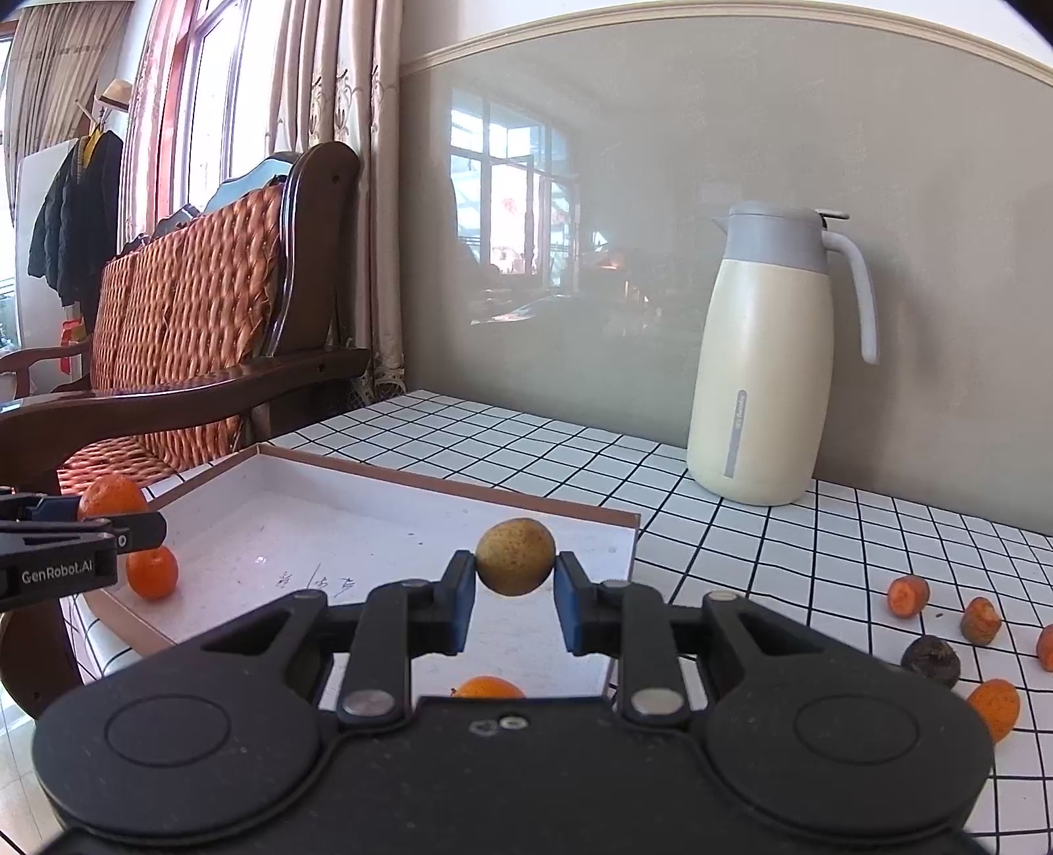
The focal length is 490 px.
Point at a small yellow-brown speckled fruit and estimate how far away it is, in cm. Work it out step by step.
Position in the image: (517, 550)
Edge pixels: (515, 519), (515, 596)
Span in the image = 596 − 519 = 77 px
True span ≈ 2.3 cm
Depth = focal length × true span ÷ span in the image = 490 × 2.3 ÷ 77 = 14.6 cm
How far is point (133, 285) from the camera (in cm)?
108.9
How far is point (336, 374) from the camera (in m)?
0.685
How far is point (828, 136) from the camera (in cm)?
37.3
